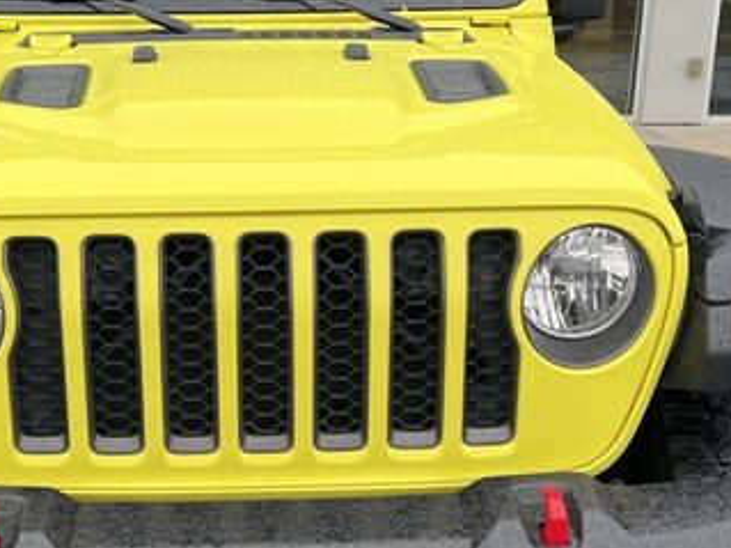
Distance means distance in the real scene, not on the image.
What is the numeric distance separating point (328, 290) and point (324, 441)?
27 centimetres

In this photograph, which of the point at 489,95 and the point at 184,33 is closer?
the point at 489,95

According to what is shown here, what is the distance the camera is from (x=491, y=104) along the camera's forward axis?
240 centimetres

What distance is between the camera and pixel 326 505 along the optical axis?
2.03 meters

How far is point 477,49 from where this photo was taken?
3.02 meters

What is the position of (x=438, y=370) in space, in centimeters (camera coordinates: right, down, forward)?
(12, 16, 206)

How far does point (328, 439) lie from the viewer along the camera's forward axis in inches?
81.7

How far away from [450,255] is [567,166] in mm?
262

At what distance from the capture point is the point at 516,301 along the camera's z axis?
202 centimetres

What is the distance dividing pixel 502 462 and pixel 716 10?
9.07 meters

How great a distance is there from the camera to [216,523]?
6.43 ft

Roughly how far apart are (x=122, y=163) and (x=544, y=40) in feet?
5.40

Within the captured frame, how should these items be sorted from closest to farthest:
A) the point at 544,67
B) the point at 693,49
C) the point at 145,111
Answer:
the point at 145,111
the point at 544,67
the point at 693,49

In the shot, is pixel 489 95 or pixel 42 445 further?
pixel 489 95

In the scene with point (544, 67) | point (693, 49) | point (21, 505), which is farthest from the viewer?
point (693, 49)

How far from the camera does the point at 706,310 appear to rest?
213 centimetres

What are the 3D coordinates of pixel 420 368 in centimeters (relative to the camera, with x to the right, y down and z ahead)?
(9, 16, 208)

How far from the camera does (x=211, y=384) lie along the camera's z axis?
202 centimetres

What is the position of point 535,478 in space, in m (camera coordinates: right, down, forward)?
(0.28, 0.34, 2.08)

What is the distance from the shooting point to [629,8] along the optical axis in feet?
34.4

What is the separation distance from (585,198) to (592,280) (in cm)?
15

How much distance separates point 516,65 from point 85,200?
1.30 meters

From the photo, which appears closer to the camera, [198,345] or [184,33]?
[198,345]
